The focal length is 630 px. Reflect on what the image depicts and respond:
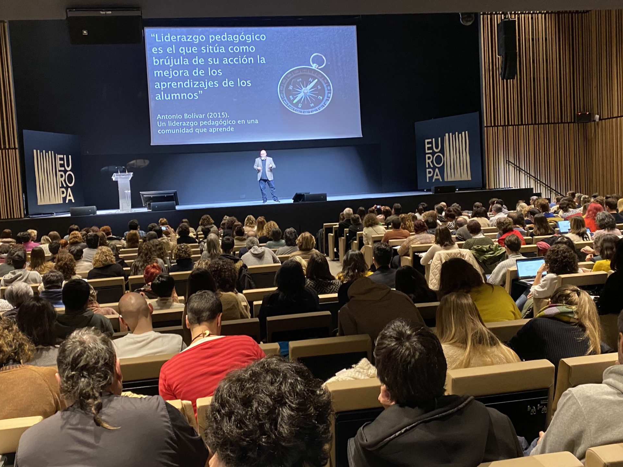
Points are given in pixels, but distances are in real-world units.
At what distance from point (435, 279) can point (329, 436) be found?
4.66m

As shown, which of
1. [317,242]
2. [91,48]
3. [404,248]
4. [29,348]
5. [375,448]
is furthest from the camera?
[91,48]

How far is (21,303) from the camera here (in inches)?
147

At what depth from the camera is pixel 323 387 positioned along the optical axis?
49.9 inches

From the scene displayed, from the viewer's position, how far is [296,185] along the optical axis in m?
17.2

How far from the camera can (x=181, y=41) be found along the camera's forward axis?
15.0m

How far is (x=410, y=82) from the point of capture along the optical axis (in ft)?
56.3

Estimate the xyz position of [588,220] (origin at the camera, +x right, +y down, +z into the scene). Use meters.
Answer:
(3.41, -0.17, 7.83)

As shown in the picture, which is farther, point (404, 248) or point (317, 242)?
point (317, 242)

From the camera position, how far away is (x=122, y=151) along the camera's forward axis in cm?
1578

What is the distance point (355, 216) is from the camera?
10.1 m

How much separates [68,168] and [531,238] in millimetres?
11092

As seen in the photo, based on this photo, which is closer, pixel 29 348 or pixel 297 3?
pixel 29 348

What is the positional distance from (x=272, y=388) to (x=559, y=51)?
1705cm

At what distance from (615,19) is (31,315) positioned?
15.5 meters

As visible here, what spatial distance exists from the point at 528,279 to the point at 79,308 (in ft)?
11.2

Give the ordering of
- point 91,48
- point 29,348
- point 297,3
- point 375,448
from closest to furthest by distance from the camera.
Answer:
point 375,448
point 29,348
point 297,3
point 91,48

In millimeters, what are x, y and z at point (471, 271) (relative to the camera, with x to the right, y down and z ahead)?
(923, 218, 3638)

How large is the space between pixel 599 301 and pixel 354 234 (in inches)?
225

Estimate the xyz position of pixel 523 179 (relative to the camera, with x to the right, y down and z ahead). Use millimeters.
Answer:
(5400, -1371, 16165)

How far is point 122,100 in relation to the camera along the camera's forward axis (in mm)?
15749

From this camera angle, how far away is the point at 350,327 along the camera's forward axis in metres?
3.50

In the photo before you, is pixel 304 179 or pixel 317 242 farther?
pixel 304 179
